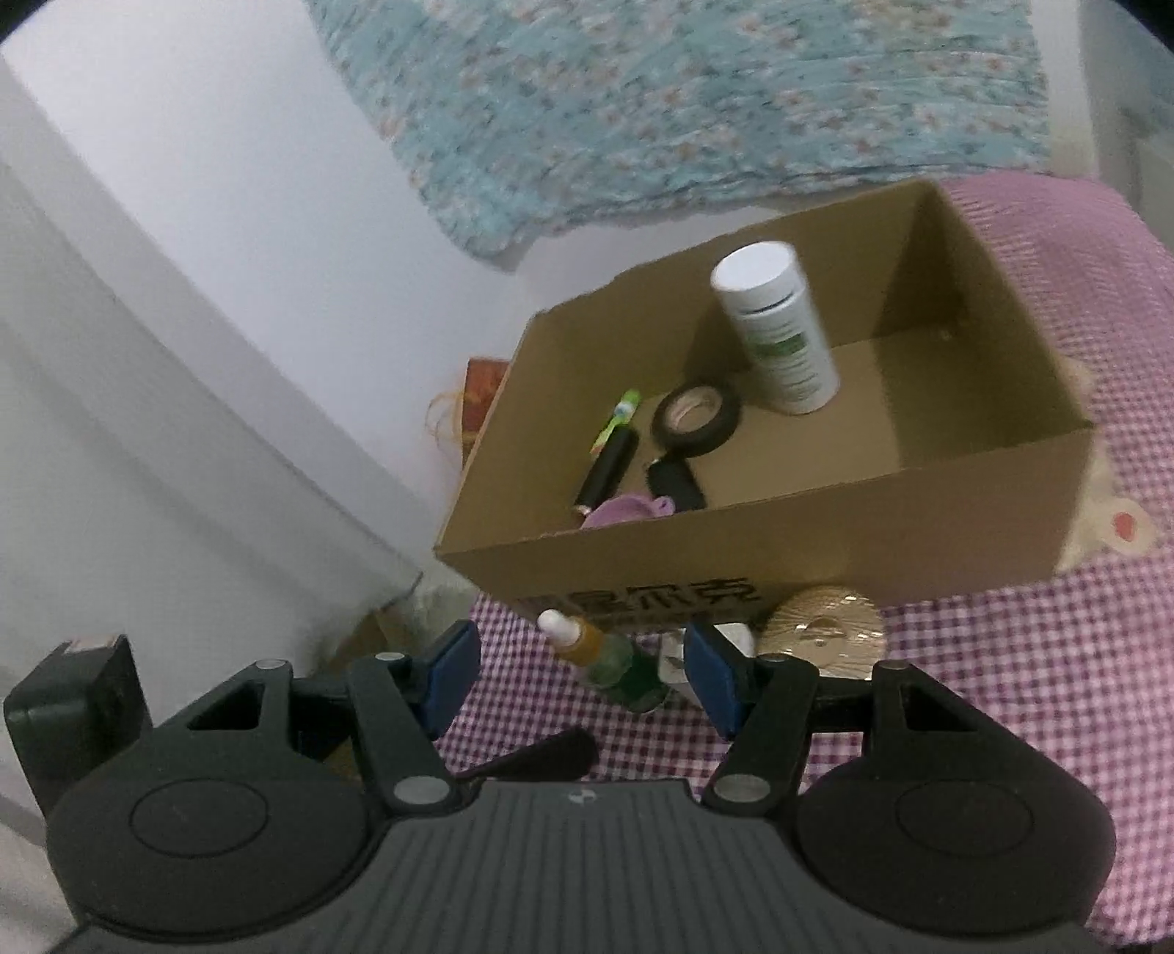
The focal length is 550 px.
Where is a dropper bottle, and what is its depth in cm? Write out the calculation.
Position in the image: (602, 654)
Opposite edges: (585, 682), (620, 634)
Apparent size = √((620 - 585)² + (682 - 634)²) = 59 px
Real size ≈ 2.7 cm
Distance = focal length × real size / apparent size = 550 × 2.7 / 59 = 25.2 cm
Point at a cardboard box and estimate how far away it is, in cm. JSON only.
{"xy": [807, 544], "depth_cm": 20.0}
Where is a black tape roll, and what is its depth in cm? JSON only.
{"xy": [697, 419], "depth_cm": 37.2}
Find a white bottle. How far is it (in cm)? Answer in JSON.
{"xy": [778, 331], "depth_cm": 27.9}
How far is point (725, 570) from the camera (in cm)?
22.8
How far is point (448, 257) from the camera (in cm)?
100.5
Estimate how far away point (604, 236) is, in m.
1.010
